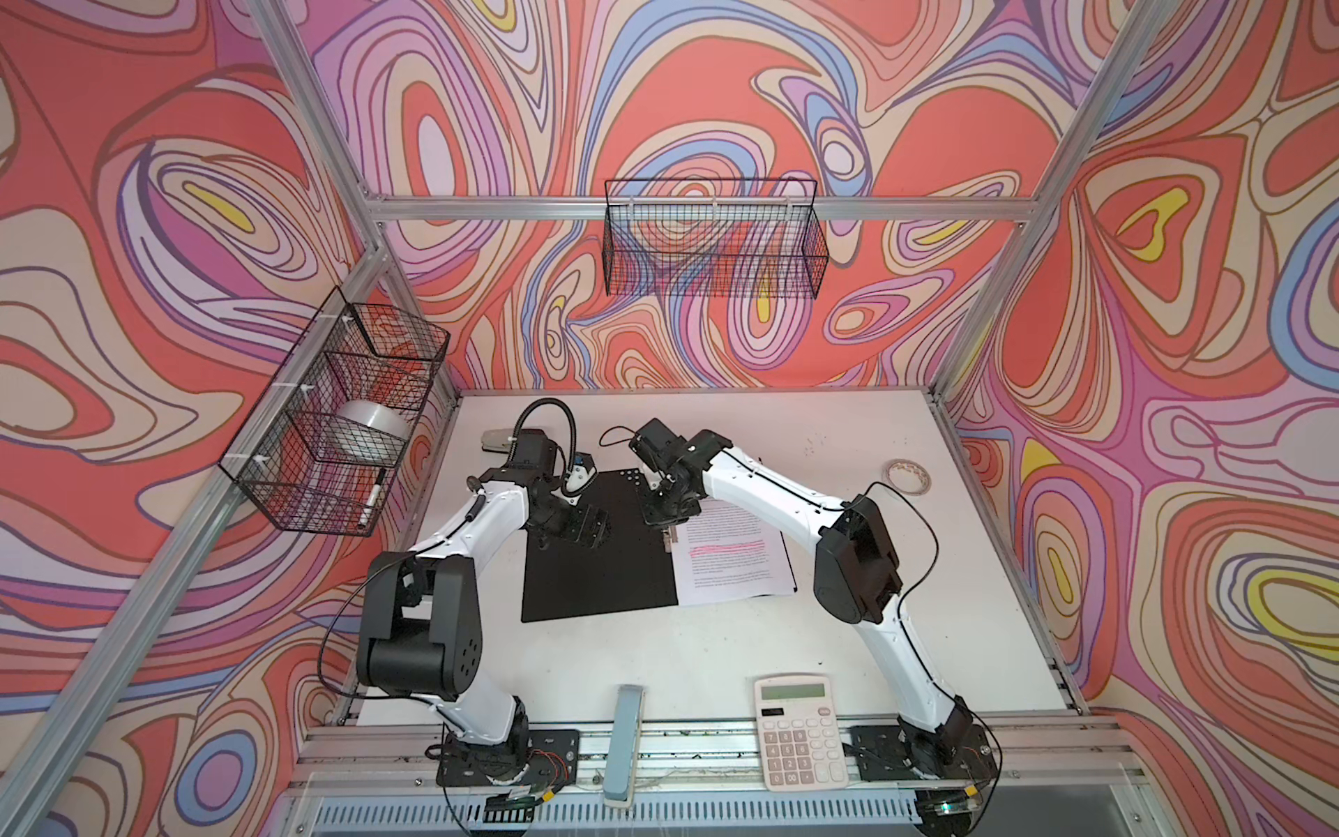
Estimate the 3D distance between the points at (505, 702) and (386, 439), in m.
0.393
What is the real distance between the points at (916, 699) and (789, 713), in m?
0.206
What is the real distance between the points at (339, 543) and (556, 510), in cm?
39.8
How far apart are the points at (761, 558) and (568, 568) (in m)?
0.358
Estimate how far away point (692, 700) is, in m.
0.800
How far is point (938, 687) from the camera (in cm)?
63.3
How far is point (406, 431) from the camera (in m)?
0.746
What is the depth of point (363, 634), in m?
0.461
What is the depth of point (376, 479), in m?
0.763
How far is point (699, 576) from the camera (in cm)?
92.9
